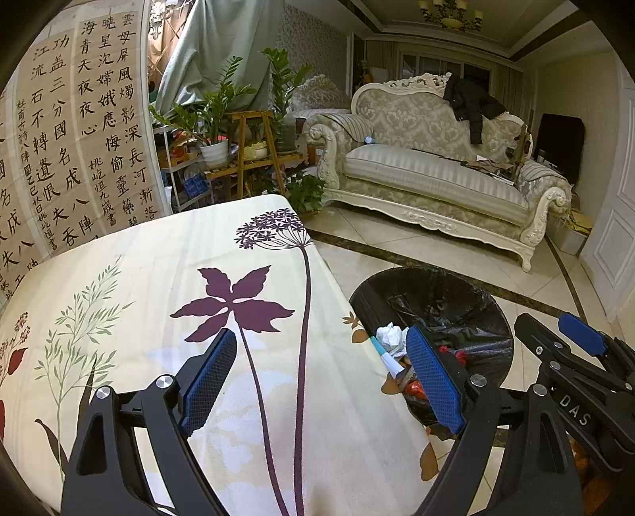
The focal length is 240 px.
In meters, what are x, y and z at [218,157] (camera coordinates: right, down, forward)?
(-0.521, -0.558, 1.078)

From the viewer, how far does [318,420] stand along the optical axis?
0.520 ft

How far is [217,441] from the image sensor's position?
0.138 m

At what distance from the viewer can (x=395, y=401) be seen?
16.7 cm

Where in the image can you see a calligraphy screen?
(60, 159)

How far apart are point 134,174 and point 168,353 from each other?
3.255 ft

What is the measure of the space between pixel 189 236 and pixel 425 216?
4.754 ft

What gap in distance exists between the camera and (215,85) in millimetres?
930

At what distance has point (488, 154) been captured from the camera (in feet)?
4.806

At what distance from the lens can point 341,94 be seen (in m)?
3.354

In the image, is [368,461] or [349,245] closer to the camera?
[368,461]

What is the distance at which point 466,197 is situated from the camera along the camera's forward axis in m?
1.229

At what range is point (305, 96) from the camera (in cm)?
262.0

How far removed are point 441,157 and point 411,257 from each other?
884mm

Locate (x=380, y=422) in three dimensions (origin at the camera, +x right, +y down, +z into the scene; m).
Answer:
(0.046, 0.119, 0.155)

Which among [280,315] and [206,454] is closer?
[206,454]

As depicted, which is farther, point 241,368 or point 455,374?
point 241,368

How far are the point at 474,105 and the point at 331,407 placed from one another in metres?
2.182
